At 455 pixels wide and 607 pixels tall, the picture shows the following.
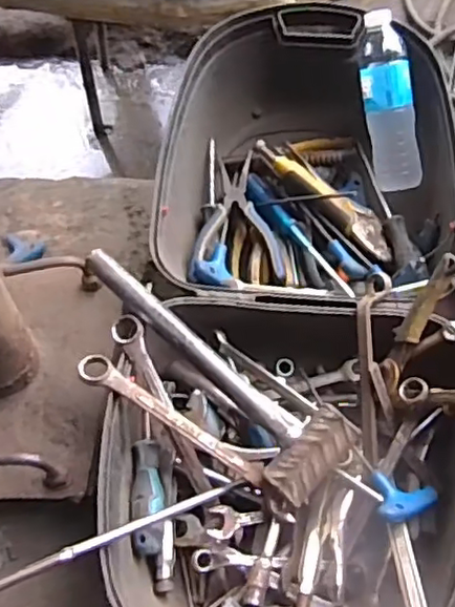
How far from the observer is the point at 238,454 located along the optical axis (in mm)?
665

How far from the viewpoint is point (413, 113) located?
0.843 m

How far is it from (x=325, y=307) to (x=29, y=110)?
925 millimetres

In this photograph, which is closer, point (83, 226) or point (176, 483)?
point (176, 483)

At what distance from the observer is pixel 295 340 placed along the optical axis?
2.562 feet

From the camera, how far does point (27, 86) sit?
4.709 ft

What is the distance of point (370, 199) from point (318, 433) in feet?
1.286

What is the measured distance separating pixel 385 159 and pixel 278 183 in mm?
146

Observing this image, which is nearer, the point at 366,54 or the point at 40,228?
the point at 366,54

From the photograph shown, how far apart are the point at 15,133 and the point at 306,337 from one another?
862 mm

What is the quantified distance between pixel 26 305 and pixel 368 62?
521 millimetres

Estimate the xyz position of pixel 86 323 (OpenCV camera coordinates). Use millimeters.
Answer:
(-164, 27, 823)

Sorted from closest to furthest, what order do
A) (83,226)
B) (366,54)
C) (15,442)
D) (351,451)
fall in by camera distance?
(351,451) → (15,442) → (366,54) → (83,226)

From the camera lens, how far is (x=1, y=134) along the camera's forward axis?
1.381 metres

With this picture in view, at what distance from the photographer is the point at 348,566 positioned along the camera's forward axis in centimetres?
64.1

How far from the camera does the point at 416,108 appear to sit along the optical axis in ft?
2.755

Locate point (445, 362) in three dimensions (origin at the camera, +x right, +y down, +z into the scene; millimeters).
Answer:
(228, 62, 664)

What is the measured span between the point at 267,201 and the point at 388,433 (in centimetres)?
35.7

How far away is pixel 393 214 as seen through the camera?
2.862ft

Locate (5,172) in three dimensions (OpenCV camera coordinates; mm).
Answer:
(-402, -238, 1324)

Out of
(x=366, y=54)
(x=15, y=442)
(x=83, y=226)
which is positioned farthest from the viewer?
(x=83, y=226)

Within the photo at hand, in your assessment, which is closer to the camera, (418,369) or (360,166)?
(418,369)

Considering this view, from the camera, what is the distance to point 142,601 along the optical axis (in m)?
0.627
